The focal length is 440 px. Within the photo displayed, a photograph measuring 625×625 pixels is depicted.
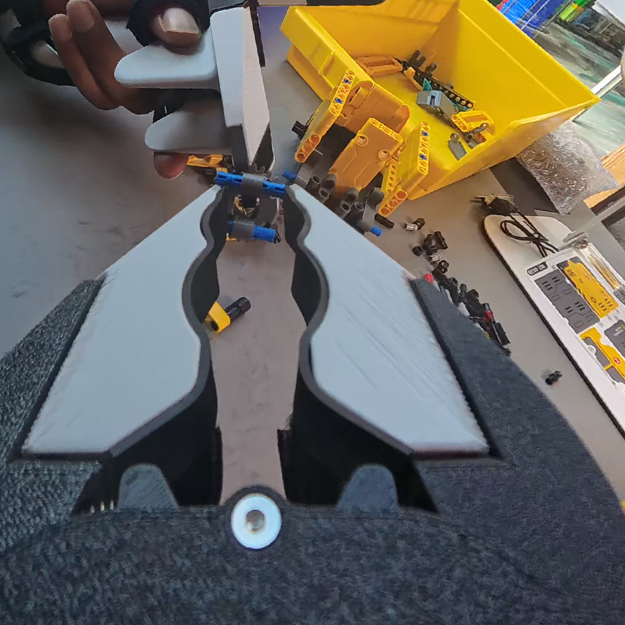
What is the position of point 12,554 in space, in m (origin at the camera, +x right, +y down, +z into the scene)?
(-0.033, 0.026, 0.051)

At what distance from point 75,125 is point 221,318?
0.15 meters

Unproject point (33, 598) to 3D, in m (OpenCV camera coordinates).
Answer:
(-0.029, 0.028, 0.048)

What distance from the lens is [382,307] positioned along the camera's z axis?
0.298ft

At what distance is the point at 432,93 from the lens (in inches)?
18.90

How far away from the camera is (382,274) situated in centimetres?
9.8

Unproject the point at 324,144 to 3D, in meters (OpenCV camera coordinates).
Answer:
(0.007, -0.130, 0.321)

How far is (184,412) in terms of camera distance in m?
0.07

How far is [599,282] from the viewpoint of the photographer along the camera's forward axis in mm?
458

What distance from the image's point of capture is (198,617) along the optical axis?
50mm

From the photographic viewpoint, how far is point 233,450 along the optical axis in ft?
0.66

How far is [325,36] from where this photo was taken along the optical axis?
344 mm

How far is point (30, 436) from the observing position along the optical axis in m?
0.06

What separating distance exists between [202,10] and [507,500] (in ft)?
0.60

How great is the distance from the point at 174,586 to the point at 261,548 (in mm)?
10
